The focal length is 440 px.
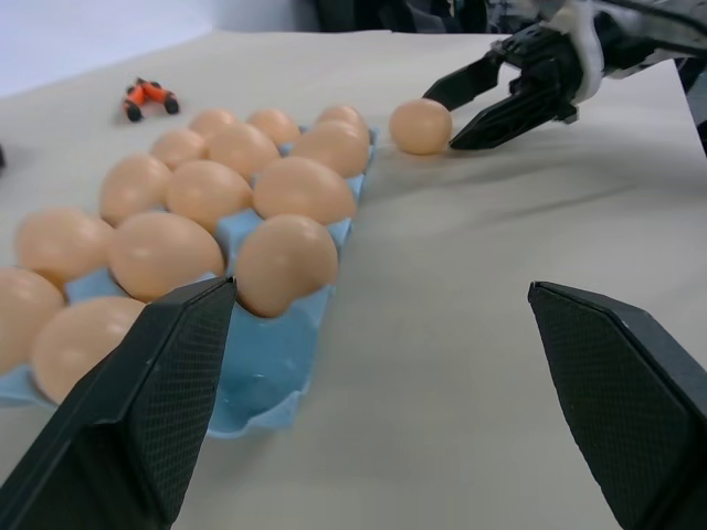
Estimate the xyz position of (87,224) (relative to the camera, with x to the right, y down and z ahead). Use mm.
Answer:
(-121, -20, 197)

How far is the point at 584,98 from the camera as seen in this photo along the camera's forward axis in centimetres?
28.6

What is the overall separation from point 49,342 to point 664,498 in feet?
0.56

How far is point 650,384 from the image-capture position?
6.3cm

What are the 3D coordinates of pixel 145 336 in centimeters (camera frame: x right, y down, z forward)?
(-3.3, 1.1, 6.8)

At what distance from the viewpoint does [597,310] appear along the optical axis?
76 mm

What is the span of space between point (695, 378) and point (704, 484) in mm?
14

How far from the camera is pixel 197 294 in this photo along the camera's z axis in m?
0.08

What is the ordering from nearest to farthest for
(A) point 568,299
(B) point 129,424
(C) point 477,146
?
1. (B) point 129,424
2. (A) point 568,299
3. (C) point 477,146

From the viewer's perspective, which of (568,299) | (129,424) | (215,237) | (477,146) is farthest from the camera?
(477,146)

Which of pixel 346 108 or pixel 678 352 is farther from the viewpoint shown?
pixel 346 108

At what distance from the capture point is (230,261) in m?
0.20

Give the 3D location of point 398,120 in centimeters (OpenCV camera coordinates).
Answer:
(3.4, -10.8, 31.9)

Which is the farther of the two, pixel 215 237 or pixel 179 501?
pixel 215 237

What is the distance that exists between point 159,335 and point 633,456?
76 millimetres

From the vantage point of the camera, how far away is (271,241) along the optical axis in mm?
179

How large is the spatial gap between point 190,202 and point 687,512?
0.21 m

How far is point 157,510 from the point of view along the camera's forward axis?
0.211 feet

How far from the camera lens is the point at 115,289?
0.18 metres

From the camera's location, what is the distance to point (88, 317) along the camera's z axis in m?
0.15

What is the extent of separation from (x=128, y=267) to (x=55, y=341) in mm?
41

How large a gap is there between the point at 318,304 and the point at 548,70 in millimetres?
227

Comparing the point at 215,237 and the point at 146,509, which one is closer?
the point at 146,509
